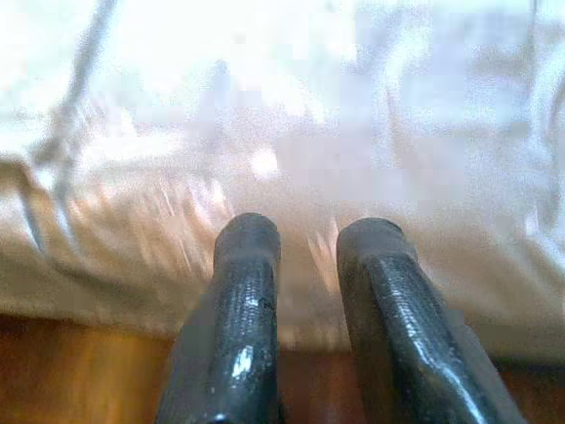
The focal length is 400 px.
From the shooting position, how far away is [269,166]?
311mm

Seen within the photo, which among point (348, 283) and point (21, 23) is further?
point (21, 23)

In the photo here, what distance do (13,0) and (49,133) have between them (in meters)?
0.162

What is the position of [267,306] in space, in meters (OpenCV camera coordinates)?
(-0.003, 0.016, 0.066)

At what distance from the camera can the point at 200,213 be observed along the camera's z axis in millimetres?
301

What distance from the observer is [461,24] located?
37.9cm

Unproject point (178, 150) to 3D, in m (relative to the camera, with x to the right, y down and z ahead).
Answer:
(-0.084, -0.049, 0.314)

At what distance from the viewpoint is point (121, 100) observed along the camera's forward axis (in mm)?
331

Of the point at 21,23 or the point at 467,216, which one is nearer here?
the point at 467,216

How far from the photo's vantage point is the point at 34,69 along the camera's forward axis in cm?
33.5

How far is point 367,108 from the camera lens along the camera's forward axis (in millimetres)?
336

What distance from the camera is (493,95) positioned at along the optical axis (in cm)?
34.7

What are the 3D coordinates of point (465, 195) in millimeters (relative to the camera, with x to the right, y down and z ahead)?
(142, -13, 306)

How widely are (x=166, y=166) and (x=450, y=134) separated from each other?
0.768ft

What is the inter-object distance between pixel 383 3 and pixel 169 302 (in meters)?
0.350

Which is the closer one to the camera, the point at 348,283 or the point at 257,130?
the point at 348,283

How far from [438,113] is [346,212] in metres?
0.125

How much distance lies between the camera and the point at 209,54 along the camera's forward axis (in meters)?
0.354

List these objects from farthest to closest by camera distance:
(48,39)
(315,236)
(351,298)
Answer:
(48,39) → (315,236) → (351,298)

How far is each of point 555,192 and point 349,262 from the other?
0.306m

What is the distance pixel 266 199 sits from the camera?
302 millimetres

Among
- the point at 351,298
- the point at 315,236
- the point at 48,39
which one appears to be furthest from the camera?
the point at 48,39

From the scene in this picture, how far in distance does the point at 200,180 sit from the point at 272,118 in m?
0.080
